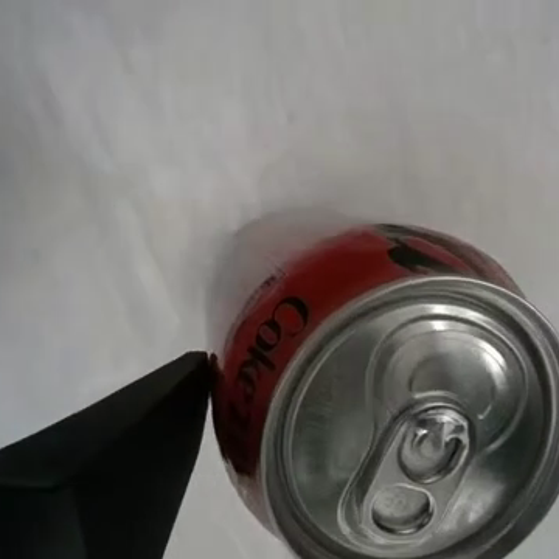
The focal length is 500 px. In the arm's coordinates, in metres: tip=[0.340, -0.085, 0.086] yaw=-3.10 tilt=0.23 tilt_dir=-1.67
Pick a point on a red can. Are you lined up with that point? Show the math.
Red can: pixel (368, 256)
Where the gripper would land: (363, 372)
Offset right in the image ≈ -0.002 m
Offset up in the image ≈ 0.026 m
Image right, in the arm's axes = (cos(yaw), sin(yaw)) = (cos(-3.10), sin(-3.10)) = (-0.999, -0.042)
Image up, in the arm's axes = (-sin(yaw), cos(yaw)) = (0.042, -0.999)
Move = offset right · image right + offset up · image up = -0.002 · (-0.999, -0.042) + 0.026 · (0.042, -0.999) = (0.003, -0.026) m
New position = tip + move = (0.340, -0.085) + (0.003, -0.026) = (0.343, -0.111) m
Length of the move = √(0.003² + (-0.026)²) = 0.026 m
Lined up (within 0.02 m)? 0.026 ≥ 0.02, so no
